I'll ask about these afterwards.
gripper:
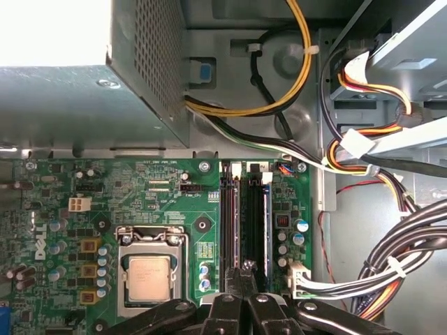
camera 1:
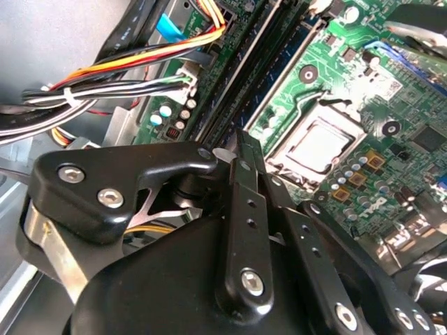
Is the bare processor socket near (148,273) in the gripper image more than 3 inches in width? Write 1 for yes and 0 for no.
0

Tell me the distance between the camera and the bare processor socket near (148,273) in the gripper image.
Maybe 7.8 inches.

